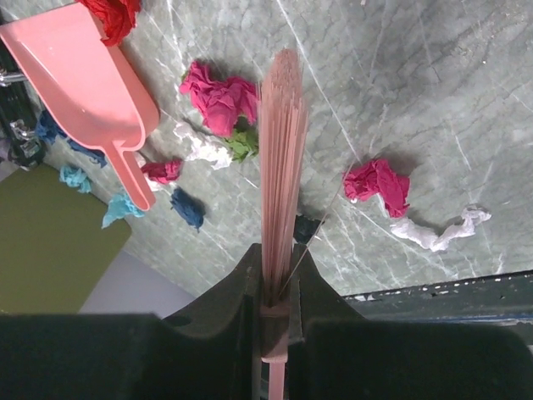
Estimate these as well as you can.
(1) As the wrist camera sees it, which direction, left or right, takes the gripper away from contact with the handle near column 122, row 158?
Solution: right
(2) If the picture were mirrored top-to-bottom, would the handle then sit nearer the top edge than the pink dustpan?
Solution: yes
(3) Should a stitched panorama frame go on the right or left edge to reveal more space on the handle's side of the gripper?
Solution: left
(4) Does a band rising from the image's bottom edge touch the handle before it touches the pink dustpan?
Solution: yes
